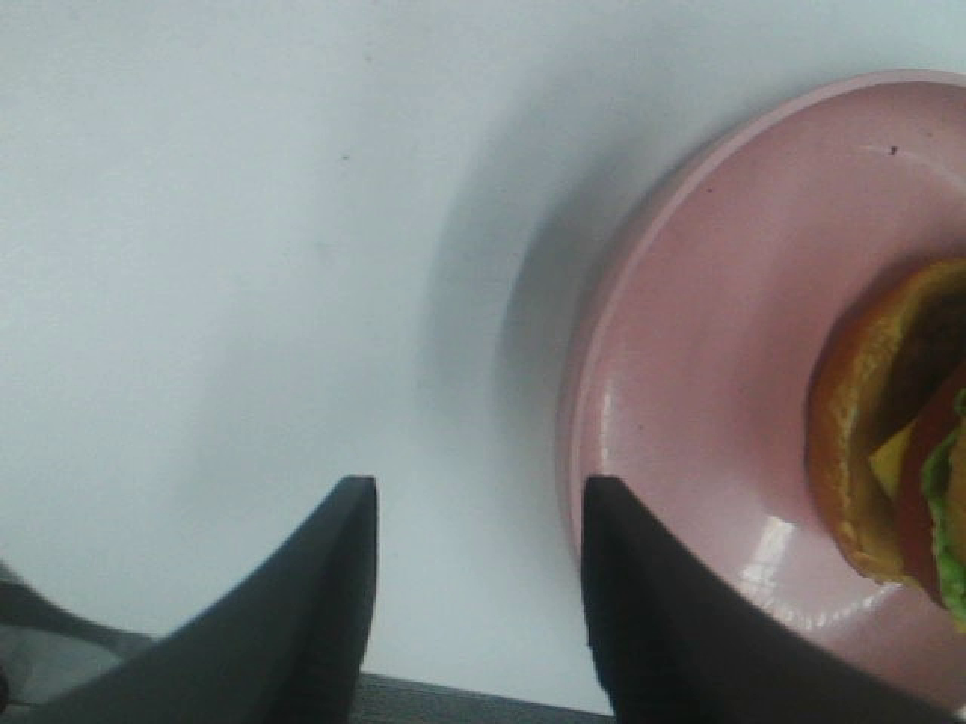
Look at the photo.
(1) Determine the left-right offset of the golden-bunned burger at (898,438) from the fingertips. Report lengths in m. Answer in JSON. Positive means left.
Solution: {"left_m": -0.113}
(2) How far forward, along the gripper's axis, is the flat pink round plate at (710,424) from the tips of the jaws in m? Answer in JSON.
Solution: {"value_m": 0.106}
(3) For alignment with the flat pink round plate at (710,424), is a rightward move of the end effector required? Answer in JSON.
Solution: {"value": true}
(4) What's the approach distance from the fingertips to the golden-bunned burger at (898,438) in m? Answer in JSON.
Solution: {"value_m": 0.077}
